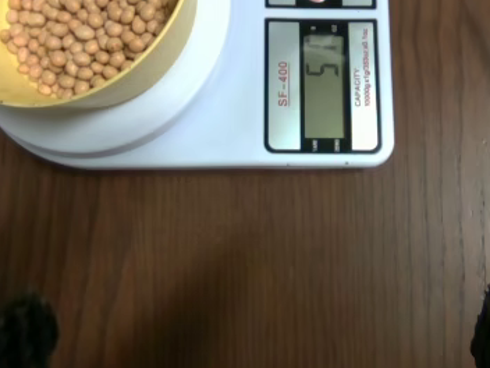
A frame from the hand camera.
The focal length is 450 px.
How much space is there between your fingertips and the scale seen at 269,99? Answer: 5.3 in
